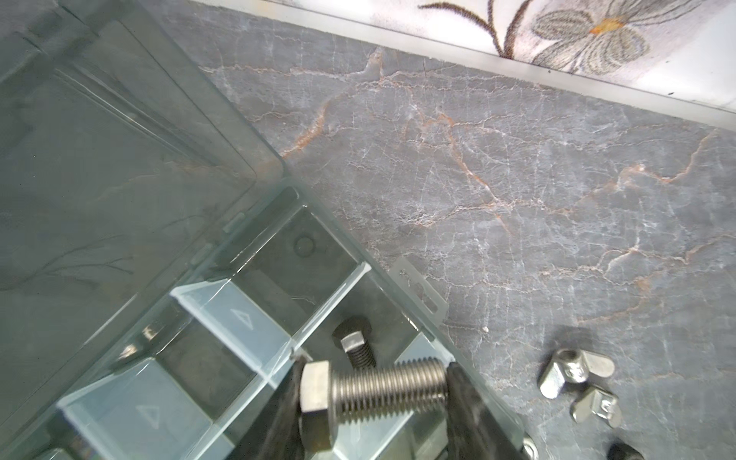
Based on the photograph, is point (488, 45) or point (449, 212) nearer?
point (449, 212)

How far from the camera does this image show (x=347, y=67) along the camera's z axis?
0.675ft

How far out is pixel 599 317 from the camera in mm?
209

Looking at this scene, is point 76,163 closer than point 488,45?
Yes

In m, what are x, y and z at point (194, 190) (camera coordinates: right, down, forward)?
(-0.132, -0.025, 0.186)

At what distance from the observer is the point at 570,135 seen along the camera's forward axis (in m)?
0.219

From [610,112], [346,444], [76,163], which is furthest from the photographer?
[610,112]

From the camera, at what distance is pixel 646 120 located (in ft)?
0.746

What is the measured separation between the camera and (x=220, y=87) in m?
0.195

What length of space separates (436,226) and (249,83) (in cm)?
17.7

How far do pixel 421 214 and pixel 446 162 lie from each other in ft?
0.148

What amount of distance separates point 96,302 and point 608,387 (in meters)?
0.384

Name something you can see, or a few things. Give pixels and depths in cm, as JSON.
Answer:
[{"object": "shiny silver hex-head bolt", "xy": [358, 394], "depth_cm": 8.9}]

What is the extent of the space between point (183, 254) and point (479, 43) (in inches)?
11.54

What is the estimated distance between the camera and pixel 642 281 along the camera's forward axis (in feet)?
0.706

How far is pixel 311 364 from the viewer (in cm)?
8.7

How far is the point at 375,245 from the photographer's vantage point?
0.197 metres

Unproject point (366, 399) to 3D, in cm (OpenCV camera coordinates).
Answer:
(-0.4, 5.6, 8.9)
